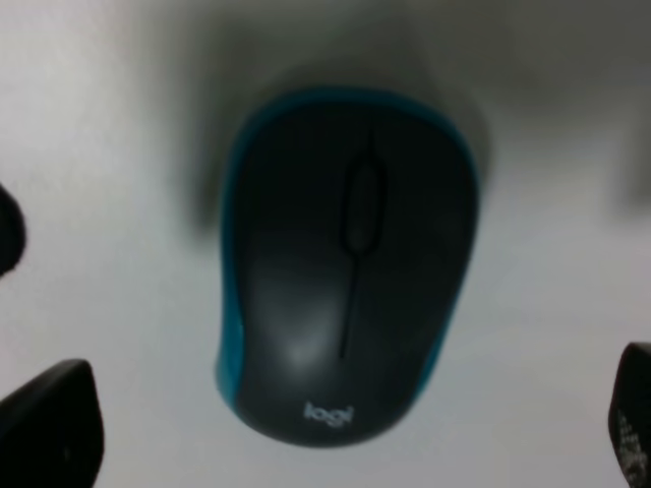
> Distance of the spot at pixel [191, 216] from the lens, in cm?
~15.5 centimeters
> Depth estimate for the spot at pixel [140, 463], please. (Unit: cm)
~10.6 centimeters
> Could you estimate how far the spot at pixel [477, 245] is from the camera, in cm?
~16.5 centimeters
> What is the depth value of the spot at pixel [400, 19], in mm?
~132 millimeters
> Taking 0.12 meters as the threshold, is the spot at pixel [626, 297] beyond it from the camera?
yes
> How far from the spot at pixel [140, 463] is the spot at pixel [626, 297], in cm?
~13.9 centimeters
